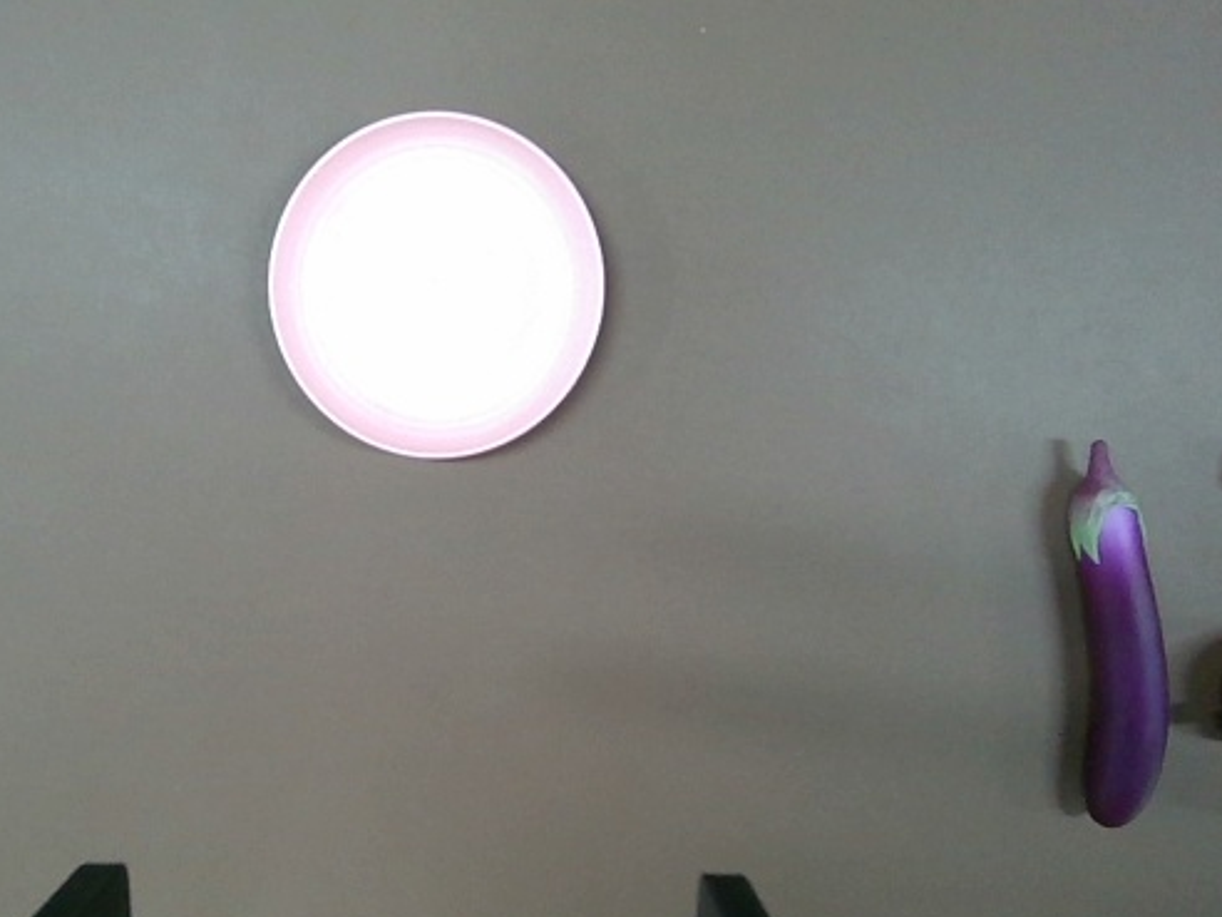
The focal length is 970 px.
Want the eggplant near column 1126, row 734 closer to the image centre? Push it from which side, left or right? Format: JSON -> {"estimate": "right"}
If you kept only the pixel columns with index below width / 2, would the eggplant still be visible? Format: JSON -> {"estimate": "no"}
